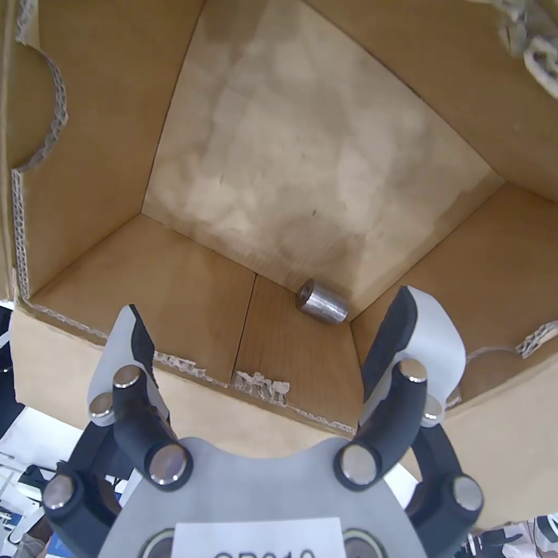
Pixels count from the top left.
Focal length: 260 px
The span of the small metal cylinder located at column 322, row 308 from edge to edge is 3.6 centimeters.
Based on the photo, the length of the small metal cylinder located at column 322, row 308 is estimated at 6.2 centimeters.
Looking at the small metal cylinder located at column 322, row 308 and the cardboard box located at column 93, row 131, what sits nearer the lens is the cardboard box.
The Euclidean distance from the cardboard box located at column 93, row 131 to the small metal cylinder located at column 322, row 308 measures 24.2 centimeters.
